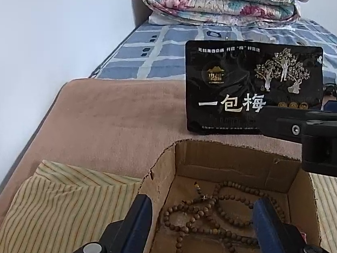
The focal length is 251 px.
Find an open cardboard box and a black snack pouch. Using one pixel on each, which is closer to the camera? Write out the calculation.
Open cardboard box: at (301, 202), depth ≈ 26.3 cm
Black snack pouch: at (254, 84), depth ≈ 39.2 cm
Comparison: 26.3 < 39.2
Closer to the camera: open cardboard box
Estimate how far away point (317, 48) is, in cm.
37.0
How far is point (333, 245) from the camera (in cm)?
25.2
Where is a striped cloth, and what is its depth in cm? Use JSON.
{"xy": [70, 207], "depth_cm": 28.0}
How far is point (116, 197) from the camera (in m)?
0.300
